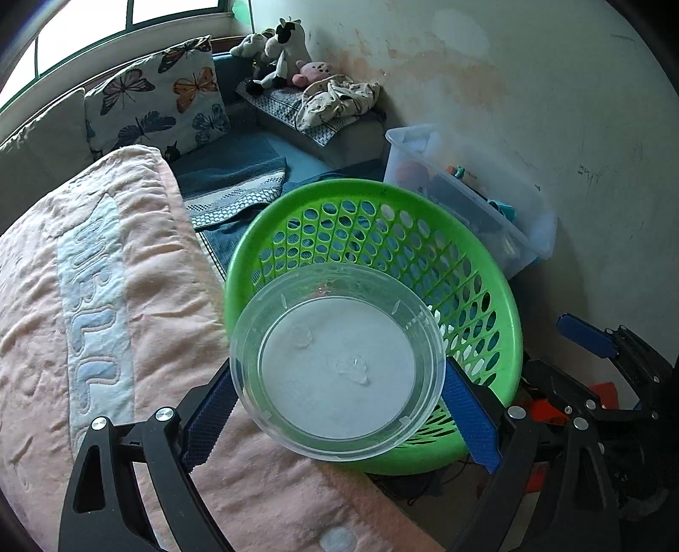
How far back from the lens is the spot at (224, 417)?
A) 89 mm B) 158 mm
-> A) 89 mm
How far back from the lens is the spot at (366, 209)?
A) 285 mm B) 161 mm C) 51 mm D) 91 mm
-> A) 285 mm
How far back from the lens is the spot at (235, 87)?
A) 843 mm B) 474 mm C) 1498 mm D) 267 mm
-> A) 843 mm
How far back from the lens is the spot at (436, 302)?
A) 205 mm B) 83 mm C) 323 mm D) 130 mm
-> C) 323 mm
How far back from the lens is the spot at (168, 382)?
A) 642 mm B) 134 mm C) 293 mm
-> B) 134 mm
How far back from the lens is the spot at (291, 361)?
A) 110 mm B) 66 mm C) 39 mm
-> A) 110 mm
